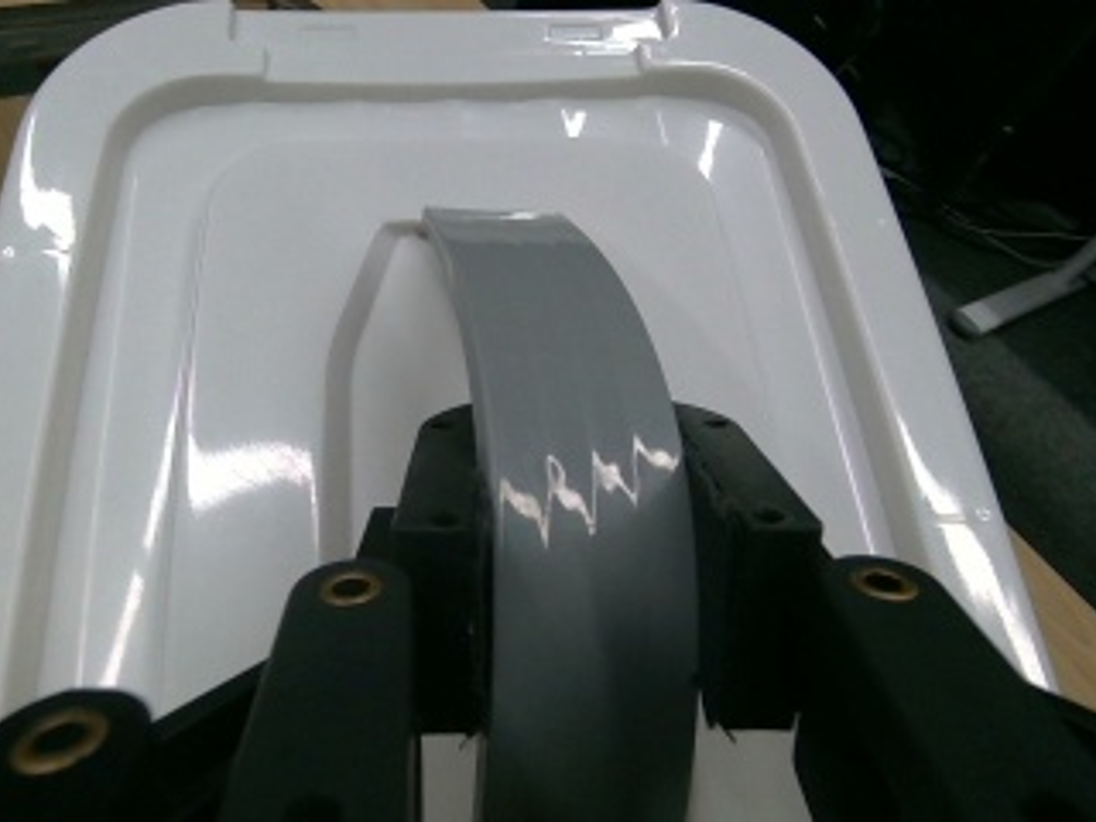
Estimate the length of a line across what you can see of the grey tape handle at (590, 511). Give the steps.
Physical size ~ 2.2 cm
Opposite edges: (491, 521), (689, 503)
Size in the image = sqrt((689 - 491)**2 + (521 - 503)**2) = 199 px
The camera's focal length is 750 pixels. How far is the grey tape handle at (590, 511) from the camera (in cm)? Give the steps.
Depth = focal length * physical size / size in the image = 750 * 2.2 / 199 = 8.3 cm
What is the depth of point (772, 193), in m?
0.198
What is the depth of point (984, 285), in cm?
165.9
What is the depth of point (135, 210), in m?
0.181
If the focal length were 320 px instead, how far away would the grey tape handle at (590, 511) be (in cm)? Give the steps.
Depth = focal length * physical size / size in the image = 320 * 2.2 / 199 = 3.5 cm
